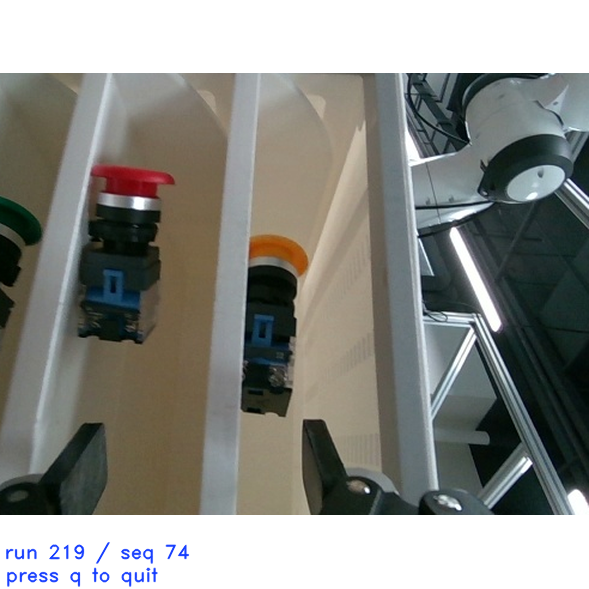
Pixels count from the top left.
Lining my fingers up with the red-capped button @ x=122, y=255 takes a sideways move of 3.9 cm to the left.
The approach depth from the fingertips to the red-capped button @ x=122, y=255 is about 4.3 cm.
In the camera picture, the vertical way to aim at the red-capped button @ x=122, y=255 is up.
